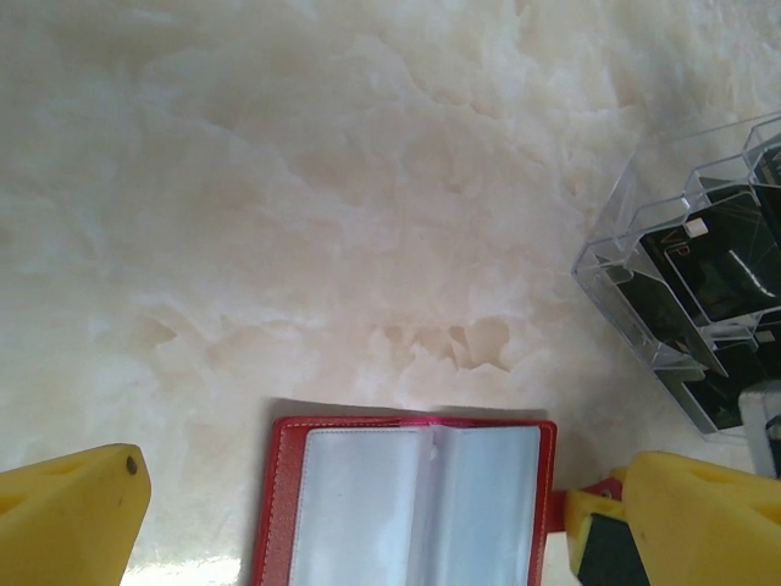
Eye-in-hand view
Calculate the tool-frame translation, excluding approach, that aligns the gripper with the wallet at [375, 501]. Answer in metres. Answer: 0.005 m left, 0.099 m down
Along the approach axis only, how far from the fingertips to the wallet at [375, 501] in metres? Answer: 0.079 m
